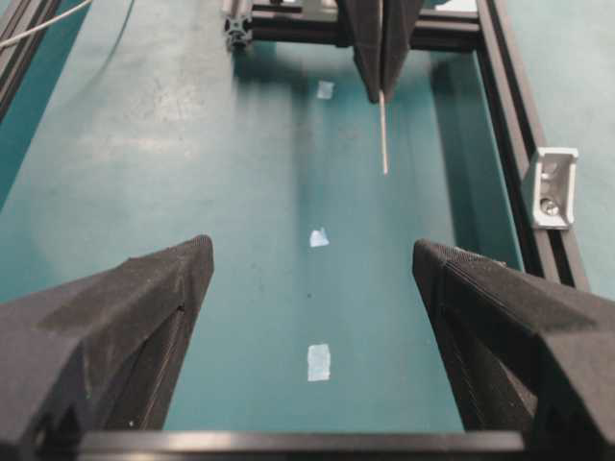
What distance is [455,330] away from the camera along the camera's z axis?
138mm

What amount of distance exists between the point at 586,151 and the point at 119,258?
0.936ft

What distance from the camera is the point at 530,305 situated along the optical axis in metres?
0.104

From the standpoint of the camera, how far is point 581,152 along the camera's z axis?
377mm

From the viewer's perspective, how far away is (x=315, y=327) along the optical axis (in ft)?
0.967

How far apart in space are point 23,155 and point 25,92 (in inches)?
2.21

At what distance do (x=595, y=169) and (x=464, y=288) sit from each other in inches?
11.42

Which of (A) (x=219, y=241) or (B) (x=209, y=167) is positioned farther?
(B) (x=209, y=167)

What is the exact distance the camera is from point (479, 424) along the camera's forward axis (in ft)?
0.400

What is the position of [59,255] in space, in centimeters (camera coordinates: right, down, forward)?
(-12.4, 1.6, 31.6)

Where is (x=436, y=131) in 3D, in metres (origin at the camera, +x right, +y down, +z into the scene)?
(0.087, -0.060, 0.385)

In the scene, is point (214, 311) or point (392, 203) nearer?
point (214, 311)

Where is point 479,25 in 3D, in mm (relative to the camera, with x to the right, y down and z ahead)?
(121, -134, 406)

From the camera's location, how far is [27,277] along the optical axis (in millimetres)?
307

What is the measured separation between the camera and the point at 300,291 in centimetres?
30.7

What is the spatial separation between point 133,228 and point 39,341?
0.250 meters

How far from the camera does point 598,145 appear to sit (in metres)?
0.381

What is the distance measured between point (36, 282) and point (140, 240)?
0.180 ft

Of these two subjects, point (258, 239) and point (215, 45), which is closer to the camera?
point (258, 239)

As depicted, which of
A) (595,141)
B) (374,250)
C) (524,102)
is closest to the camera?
(374,250)

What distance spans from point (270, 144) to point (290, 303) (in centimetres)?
11.4

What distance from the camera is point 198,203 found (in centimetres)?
34.1

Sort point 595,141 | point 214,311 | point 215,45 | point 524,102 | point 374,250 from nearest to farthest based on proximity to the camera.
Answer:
1. point 214,311
2. point 374,250
3. point 524,102
4. point 595,141
5. point 215,45
